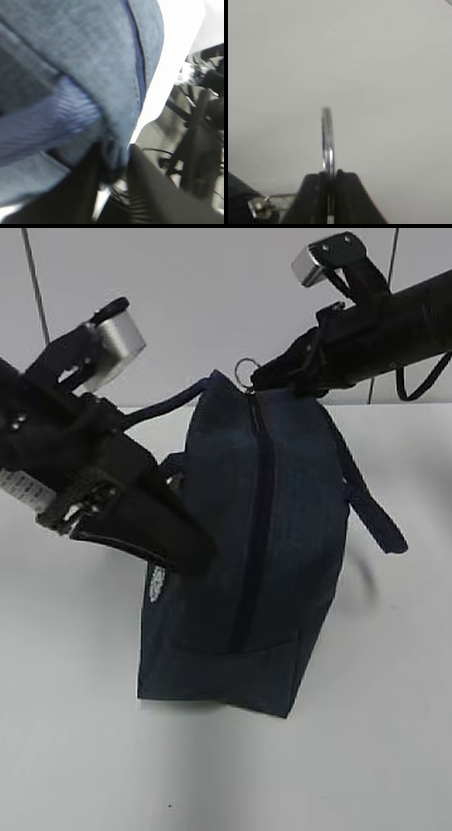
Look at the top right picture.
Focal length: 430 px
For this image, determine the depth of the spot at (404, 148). 29.1 cm
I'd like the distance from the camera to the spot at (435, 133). 29.6 cm
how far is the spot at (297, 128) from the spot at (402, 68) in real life 9.3 cm
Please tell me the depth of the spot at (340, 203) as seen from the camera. 9.8 cm
